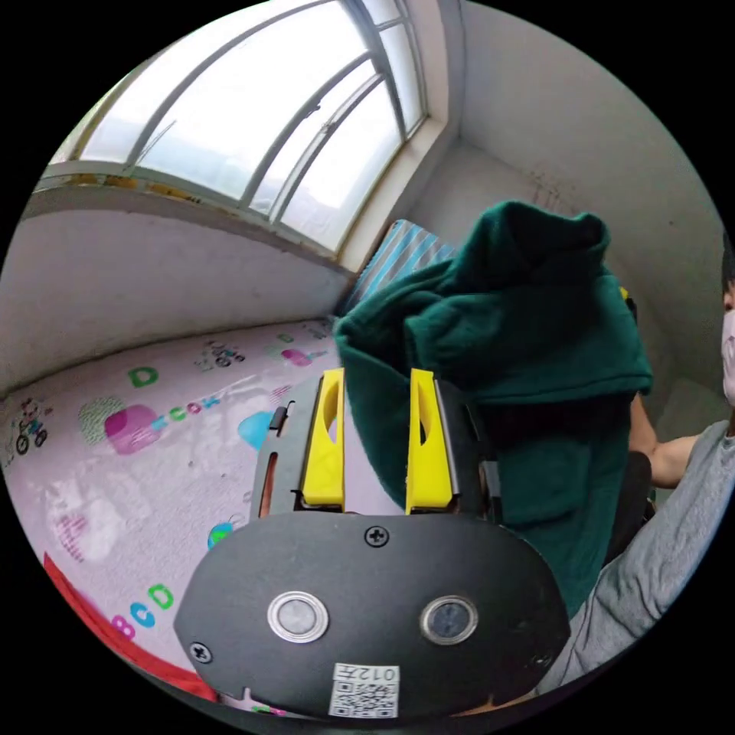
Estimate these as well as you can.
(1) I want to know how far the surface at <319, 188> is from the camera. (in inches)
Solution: That's 39.3 in.
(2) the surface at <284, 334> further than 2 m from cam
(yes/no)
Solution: No.
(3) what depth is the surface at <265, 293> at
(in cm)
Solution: Roughly 93.1 cm.
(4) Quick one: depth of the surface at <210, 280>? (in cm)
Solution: About 61.0 cm from the camera.
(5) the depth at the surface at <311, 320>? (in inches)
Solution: Close to 60.0 in.
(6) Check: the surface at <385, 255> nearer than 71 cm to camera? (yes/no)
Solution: No.
